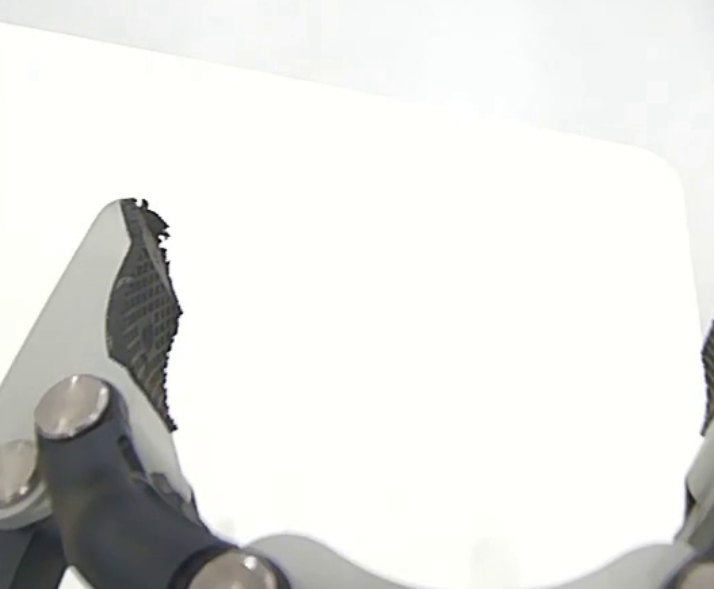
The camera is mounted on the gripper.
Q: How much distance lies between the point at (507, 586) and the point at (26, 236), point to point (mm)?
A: Looks like 296 millimetres.
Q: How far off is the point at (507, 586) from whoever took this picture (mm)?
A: Around 287 millimetres.
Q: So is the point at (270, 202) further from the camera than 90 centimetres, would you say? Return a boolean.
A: False
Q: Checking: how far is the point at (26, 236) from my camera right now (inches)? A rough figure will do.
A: The depth is 15 inches.
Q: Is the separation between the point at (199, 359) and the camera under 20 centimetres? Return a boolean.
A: False
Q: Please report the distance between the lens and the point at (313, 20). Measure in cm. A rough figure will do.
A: The point at (313, 20) sits about 152 centimetres away.
